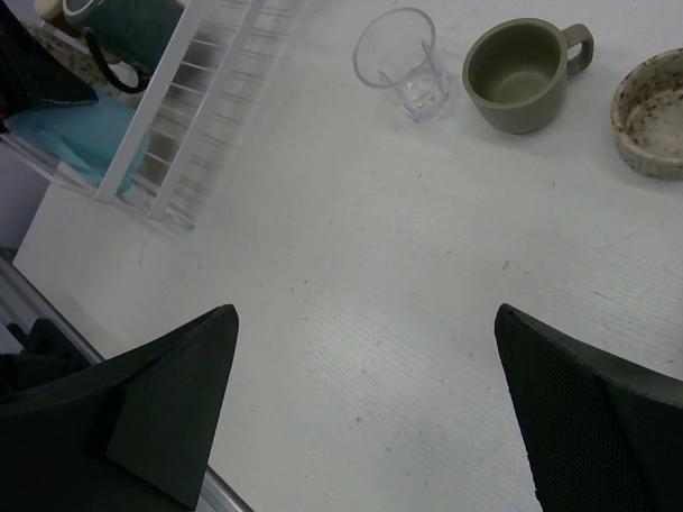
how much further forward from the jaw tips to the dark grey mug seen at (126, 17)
Something like 36.0 cm.
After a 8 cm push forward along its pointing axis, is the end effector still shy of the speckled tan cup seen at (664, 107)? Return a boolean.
true
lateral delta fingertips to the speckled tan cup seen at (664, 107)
It's 19.1 cm right.
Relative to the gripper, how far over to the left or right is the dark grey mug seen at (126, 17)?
About 23.3 cm left.
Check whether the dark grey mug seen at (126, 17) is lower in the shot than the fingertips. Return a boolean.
False.
